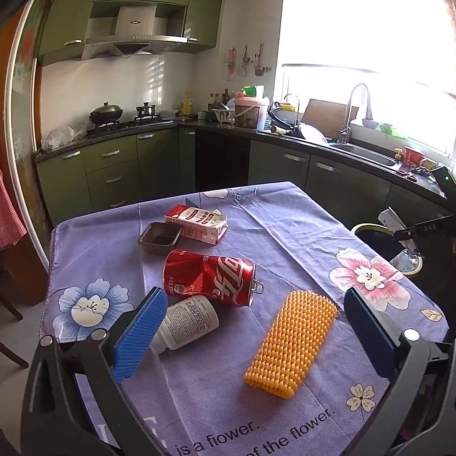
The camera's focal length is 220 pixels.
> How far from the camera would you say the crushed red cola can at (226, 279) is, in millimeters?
232 mm
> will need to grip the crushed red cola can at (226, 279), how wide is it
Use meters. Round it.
0.05 m
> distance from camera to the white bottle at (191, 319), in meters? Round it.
0.21 m
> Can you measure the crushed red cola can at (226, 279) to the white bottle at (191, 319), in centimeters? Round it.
6 cm
